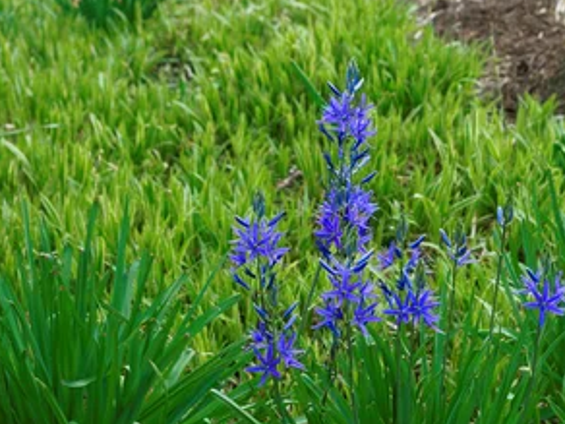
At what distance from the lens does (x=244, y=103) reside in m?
3.96

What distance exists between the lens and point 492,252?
10.1 ft

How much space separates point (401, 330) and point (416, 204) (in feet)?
4.74

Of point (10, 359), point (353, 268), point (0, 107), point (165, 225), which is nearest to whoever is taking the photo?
point (353, 268)

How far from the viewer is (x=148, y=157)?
366cm

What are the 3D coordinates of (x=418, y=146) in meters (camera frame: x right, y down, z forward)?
(0.40, -0.19, 3.67)

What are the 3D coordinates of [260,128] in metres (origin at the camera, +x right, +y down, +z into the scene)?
(-0.07, -0.25, 3.81)

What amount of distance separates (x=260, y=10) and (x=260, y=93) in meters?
0.70

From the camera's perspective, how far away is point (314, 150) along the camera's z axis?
12.0 feet

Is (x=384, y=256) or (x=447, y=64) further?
(x=447, y=64)

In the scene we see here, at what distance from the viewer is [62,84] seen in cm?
404

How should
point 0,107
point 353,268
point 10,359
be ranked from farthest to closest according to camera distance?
1. point 0,107
2. point 10,359
3. point 353,268

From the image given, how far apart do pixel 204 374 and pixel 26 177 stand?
1.48 meters

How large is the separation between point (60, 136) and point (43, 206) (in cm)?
41

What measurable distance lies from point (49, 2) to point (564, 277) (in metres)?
2.79

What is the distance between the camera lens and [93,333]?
7.55 ft

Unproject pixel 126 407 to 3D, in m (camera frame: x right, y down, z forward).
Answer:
(-0.29, 0.36, 2.35)

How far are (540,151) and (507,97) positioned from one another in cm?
66

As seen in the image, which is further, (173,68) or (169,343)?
(173,68)

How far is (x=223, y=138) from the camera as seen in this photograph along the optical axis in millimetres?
3902

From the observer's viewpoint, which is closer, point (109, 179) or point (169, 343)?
point (169, 343)

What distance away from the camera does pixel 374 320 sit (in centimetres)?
198

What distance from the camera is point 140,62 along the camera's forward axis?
4264mm
